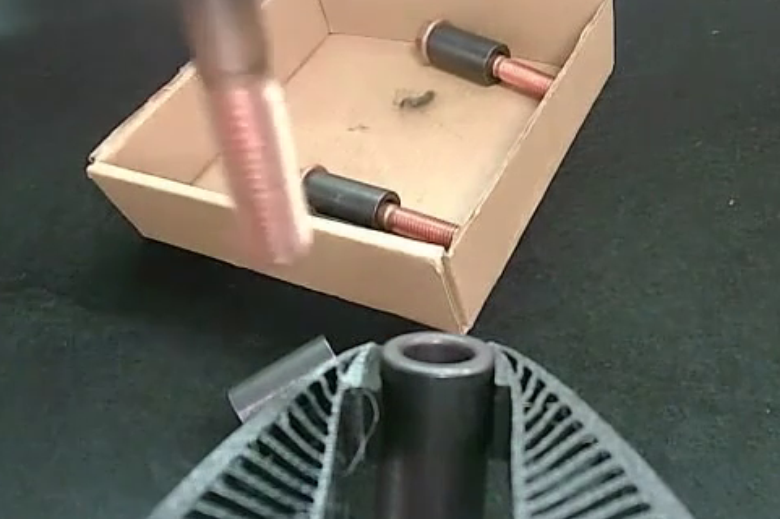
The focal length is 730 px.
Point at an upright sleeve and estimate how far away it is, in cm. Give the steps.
Position in the image: (432, 435)
Edge pixels: (380, 450), (487, 454)
Size in pixels = √((487 − 380)² + (454 − 450)²) = 107 px
Real size ≈ 1.8 cm
Depth = focal length × real size ÷ size in pixels = 730 × 1.8 ÷ 107 = 12.3 cm
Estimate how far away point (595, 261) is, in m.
0.259
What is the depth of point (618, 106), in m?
0.312
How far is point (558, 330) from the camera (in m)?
0.242
